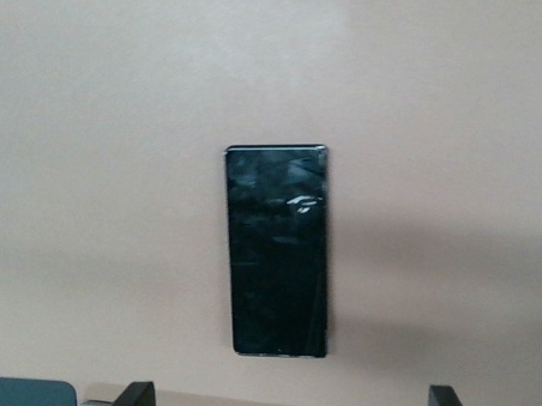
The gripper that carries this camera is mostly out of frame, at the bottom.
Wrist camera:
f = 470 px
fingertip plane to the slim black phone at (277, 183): 17.6 cm
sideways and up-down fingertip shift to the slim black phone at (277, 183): left: 2.2 cm; up: 7.1 cm
